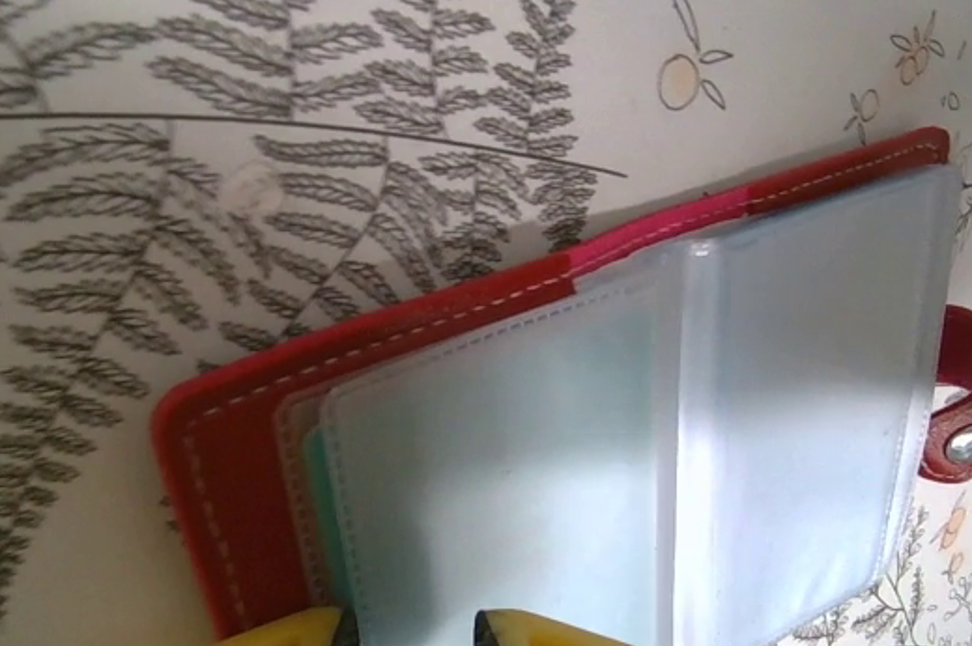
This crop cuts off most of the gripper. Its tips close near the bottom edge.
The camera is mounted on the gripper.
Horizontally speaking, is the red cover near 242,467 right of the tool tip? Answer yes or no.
No.
